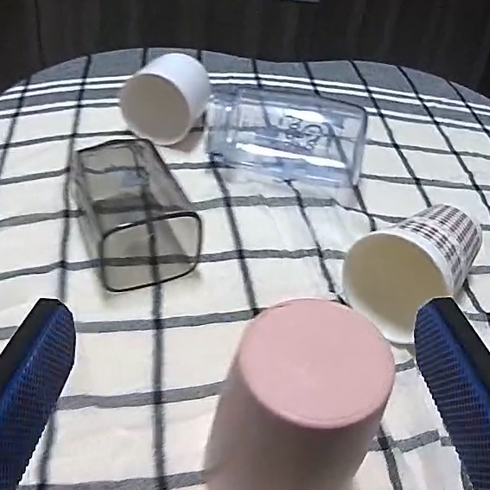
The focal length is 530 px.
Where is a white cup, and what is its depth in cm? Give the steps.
Location: (166, 96)
Edge pixels: (128, 128), (206, 72)
Apparent size = √((206 − 128)² + (128 − 72)²) = 96 px
Actual size ≈ 8.4 cm
Distance from the camera = focal length × actual size / apparent size = 530 × 8.4 / 96 = 46.4 cm
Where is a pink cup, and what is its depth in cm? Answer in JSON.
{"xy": [305, 392], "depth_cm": 16.8}
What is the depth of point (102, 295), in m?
0.32
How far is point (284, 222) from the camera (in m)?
0.40
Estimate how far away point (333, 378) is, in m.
0.17
